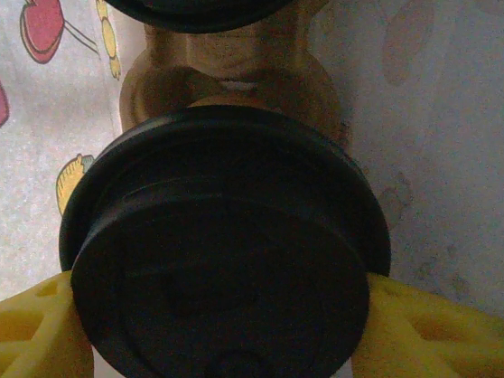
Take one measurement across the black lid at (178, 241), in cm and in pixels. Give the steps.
Physical size ≈ 8.3 cm
Opposite edges: (60, 241), (388, 241)
Size in pixels = 388 - 60 = 328 px
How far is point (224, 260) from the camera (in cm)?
7.3
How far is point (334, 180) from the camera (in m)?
0.081
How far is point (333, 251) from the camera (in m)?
0.070
